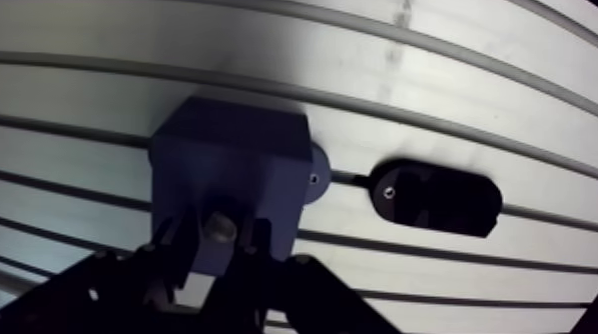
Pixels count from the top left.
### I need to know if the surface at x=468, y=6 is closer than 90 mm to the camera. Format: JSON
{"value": false}

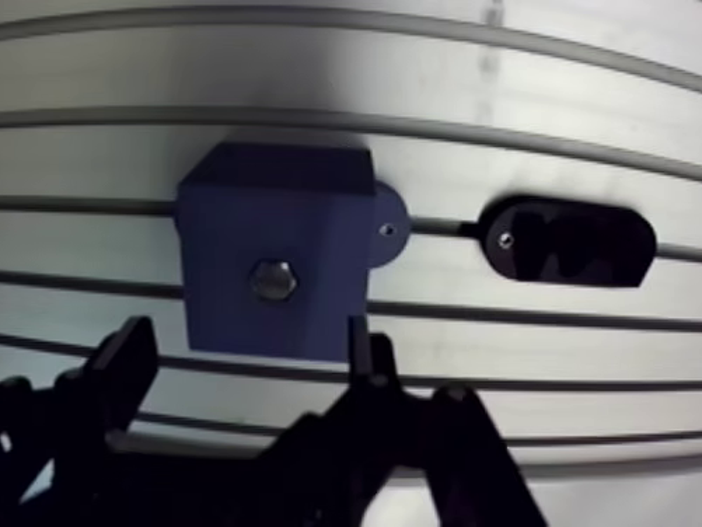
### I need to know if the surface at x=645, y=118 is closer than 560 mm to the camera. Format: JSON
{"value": true}

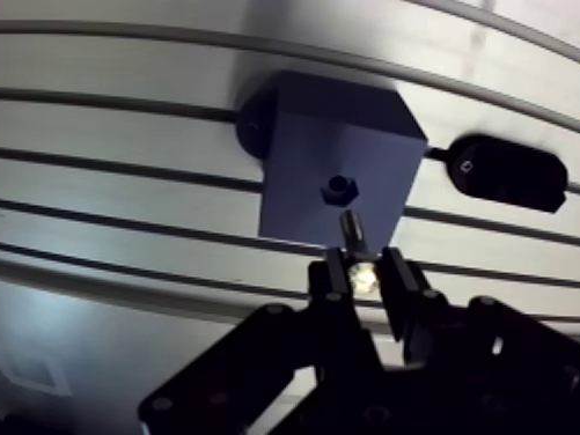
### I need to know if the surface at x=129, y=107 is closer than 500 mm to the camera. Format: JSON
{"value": true}

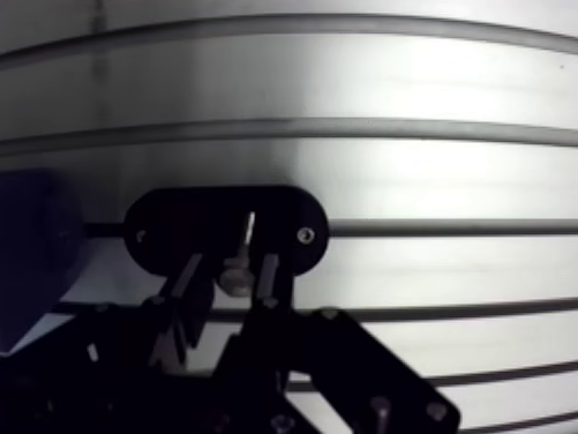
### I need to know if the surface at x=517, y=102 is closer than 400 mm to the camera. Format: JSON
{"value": true}

